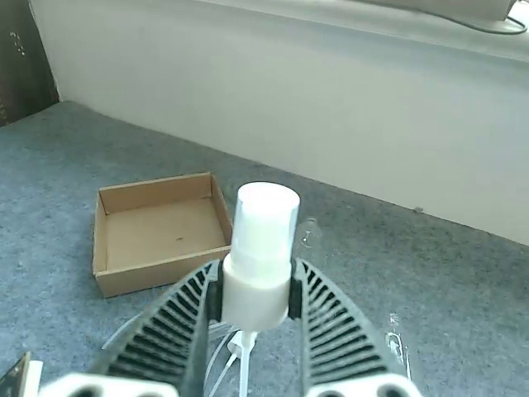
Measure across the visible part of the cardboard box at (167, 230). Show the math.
Actual size ≈ 15.7 cm
Edges: (94, 245), (228, 218)
Size in pixels = √((228 − 94)² + (245 − 218)²) = 137 px
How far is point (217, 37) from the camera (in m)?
0.52
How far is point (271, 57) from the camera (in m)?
0.51
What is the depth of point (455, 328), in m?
0.40
